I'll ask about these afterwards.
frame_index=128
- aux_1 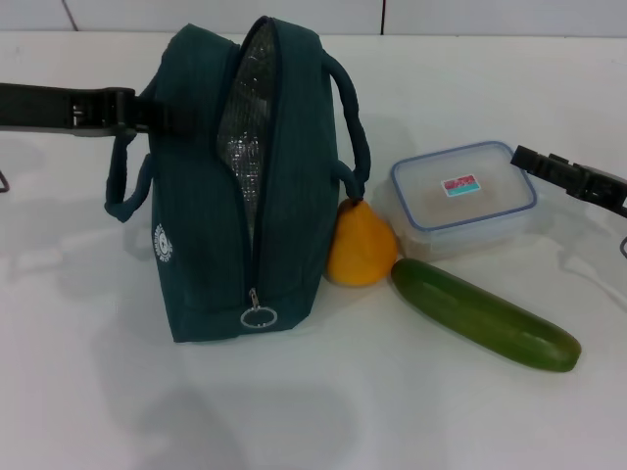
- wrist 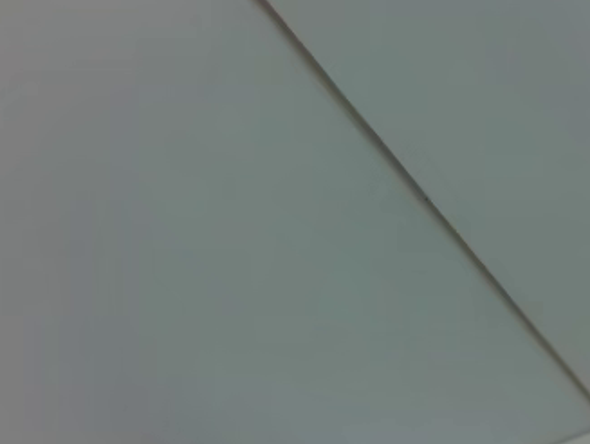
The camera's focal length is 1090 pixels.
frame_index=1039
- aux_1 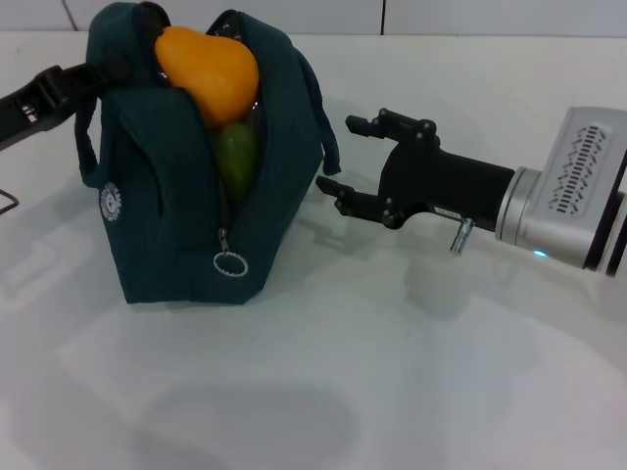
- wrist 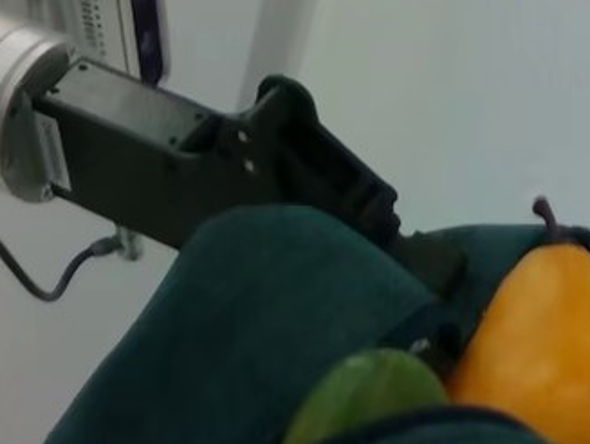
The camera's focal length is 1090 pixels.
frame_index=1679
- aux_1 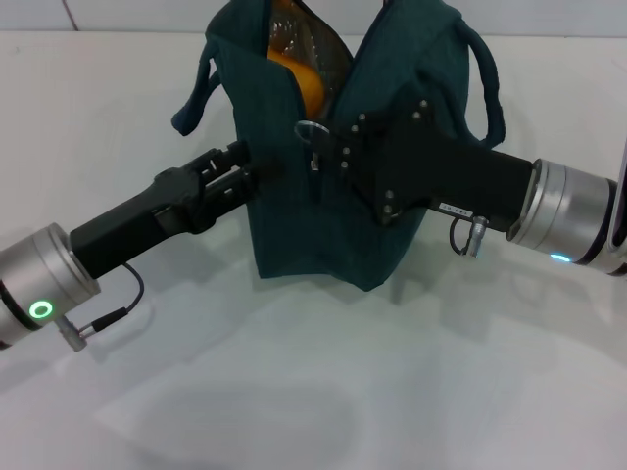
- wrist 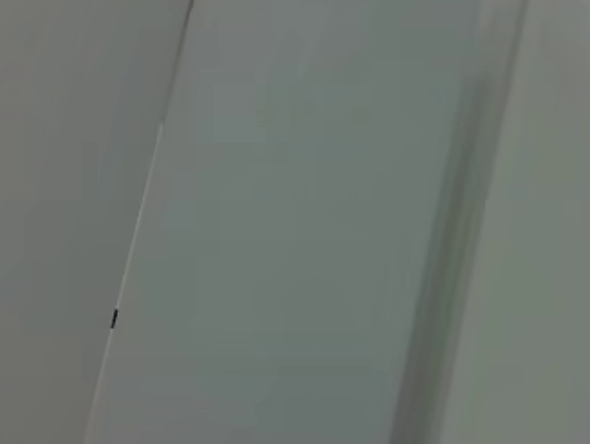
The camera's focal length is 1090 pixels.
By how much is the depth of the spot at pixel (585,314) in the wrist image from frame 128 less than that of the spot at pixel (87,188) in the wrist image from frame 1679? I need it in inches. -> 40.4 inches
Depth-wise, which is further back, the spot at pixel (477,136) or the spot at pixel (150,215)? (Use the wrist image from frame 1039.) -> the spot at pixel (477,136)
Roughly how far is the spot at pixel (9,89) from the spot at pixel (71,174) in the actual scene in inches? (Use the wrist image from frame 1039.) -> 1.4 inches
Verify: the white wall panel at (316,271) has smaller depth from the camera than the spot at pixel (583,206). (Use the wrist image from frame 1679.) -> no
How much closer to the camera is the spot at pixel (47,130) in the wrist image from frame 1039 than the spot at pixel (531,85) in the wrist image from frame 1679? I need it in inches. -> 35.1 inches
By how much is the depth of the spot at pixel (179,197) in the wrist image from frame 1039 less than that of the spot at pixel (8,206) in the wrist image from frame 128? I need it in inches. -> 7.0 inches
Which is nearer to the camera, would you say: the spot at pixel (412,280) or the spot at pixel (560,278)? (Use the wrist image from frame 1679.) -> the spot at pixel (560,278)
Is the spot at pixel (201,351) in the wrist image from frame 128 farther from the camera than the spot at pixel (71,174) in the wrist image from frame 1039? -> yes
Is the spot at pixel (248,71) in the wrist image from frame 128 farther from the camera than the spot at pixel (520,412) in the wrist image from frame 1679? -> no
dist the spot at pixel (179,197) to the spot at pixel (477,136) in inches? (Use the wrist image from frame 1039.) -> 19.5 inches
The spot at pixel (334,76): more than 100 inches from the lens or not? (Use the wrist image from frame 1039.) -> no
